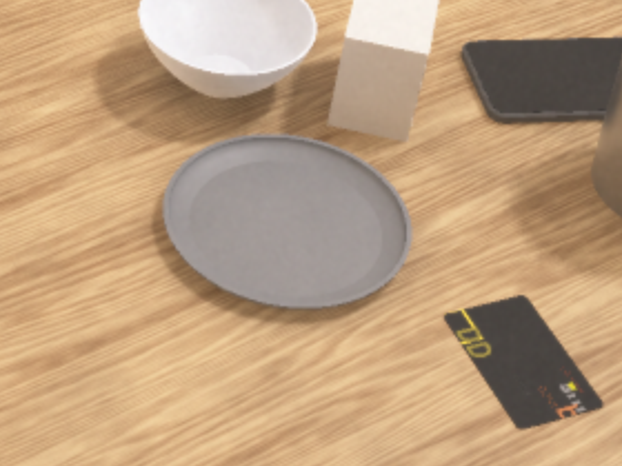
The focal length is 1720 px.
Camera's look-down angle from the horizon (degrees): 43
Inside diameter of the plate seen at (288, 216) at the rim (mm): 137
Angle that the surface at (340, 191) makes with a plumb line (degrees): 89
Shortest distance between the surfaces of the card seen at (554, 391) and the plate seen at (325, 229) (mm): 35
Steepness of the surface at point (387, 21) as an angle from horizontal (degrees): 0
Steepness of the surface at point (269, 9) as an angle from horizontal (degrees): 58
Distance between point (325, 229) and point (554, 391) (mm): 161
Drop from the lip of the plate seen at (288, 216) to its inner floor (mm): 8
